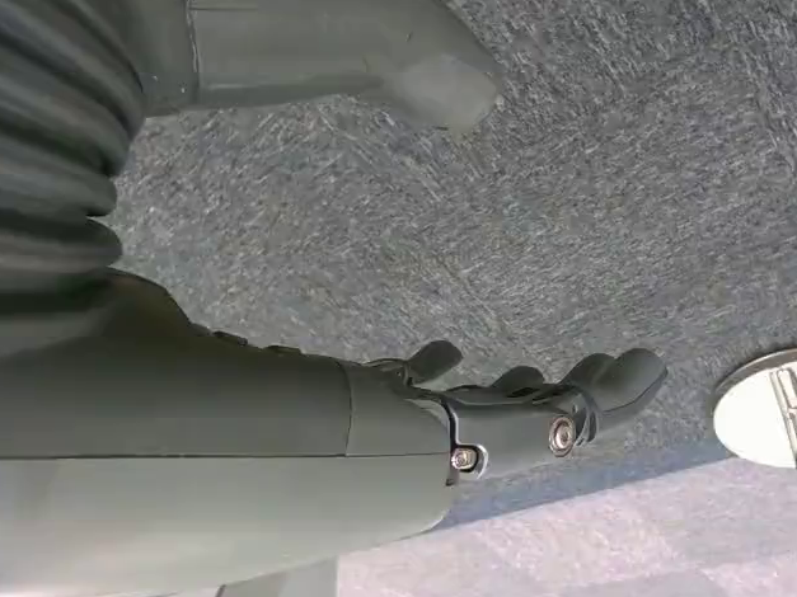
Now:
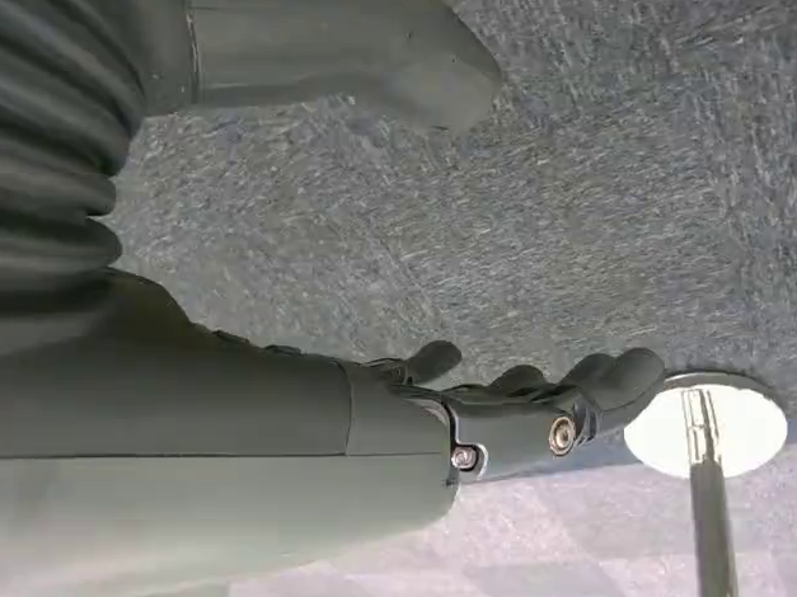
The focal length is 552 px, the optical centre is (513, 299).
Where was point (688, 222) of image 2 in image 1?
[753, 189]
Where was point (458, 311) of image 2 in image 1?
[523, 321]
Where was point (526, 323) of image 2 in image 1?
[596, 322]
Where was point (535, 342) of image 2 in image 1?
[607, 341]
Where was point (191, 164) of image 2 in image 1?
[246, 212]
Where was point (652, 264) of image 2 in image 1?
[720, 240]
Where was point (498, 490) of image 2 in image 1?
[588, 504]
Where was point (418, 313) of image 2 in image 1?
[483, 328]
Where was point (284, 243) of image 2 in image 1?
[343, 276]
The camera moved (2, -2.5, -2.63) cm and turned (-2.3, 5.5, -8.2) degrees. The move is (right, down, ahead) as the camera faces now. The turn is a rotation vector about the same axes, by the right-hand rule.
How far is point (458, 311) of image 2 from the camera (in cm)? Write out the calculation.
Match in image 1: (523, 321)
Lens distortion: small
Corrected for the turn = (523, 321) rotated by (2.3, -5.5, 8.2) degrees = (468, 296)
Parallax in y = 296 - 311 = -15 px
Pixels from centre = 296 - 299 = -3 px
Depth = (focal length * move down - pixels from centre * move ahead) / parallax = (552 * (-2.5) - (-3) * (-2.63)) / (-15) = (-1380 - 7.89) / (-15) = -1387.89 / (-15) = 92.5 cm
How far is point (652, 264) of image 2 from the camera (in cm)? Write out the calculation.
Match in image 1: (720, 240)
Lens distortion: small
Corrected for the turn = (720, 240) rotated by (2.3, -5.5, 8.2) degrees = (670, 245)
Parallax in y = 245 - 264 = -19 px
Pixels from centre = 245 - 299 = -54 px
Depth = (focal length * move down - pixels from centre * move ahead) / parallax = (552 * (-2.5) - (-54) * (-2.63)) / (-19) = (-1380 - 142.02) / (-19) = -1522.02 / (-19) = 80.1 cm
